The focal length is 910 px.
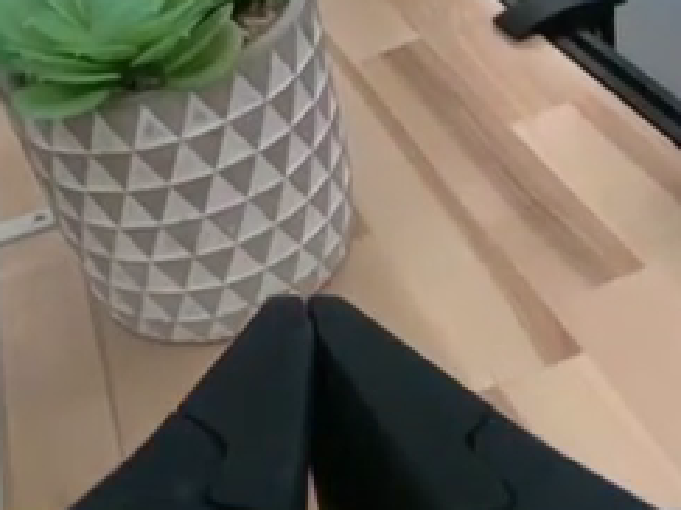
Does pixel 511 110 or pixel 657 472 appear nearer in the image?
pixel 657 472

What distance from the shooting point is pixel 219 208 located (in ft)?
1.159

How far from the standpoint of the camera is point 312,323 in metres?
0.097

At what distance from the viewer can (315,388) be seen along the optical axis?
0.086 m

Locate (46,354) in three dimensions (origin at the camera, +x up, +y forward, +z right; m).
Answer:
(-0.047, 0.421, -0.140)

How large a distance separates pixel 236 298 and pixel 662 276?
177mm

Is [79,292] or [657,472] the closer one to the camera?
[657,472]

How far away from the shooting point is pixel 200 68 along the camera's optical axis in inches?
12.40

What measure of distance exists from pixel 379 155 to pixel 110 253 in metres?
0.173

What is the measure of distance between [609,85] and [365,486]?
45.1 cm

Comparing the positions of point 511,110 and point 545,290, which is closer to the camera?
point 545,290

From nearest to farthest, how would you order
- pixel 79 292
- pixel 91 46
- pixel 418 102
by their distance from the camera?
pixel 91 46, pixel 79 292, pixel 418 102

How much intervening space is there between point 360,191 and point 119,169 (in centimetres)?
16.2

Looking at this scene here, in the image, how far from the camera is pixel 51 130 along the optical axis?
32.9 cm

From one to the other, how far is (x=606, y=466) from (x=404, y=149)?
0.680 feet

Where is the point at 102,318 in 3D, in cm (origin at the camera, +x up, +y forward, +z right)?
(-3.0, 43.3, -11.6)

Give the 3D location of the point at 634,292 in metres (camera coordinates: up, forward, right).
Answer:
(-0.015, 0.390, 0.118)

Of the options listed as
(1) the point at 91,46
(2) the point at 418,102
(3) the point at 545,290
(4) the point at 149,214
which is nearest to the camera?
(1) the point at 91,46

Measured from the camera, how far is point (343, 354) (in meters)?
0.089

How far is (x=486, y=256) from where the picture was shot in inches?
16.56

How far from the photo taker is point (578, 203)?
0.435 meters

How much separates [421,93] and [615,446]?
24.7cm

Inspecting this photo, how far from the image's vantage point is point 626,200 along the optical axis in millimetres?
431
